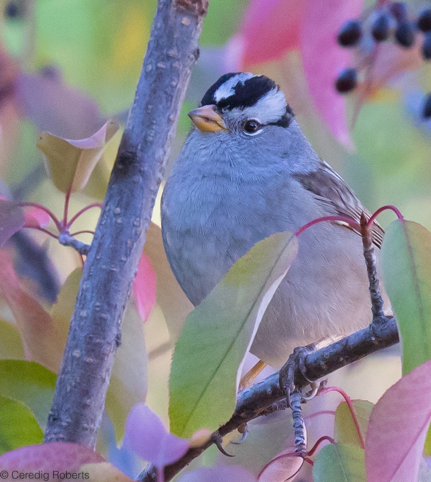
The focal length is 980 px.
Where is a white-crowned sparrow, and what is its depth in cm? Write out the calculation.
Position in the image: (260, 203)
Opposite edges: (204, 94), (325, 338)
Size in the image = √((325 - 204)² + (338 - 94)²) = 272 px
Actual size ≈ 8.6 cm
Distance from the camera = focal length × actual size / size in the image = 980 × 8.6 / 272 = 31.0 cm
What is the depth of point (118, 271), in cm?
26.0
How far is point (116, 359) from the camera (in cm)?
26.4
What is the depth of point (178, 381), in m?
0.216
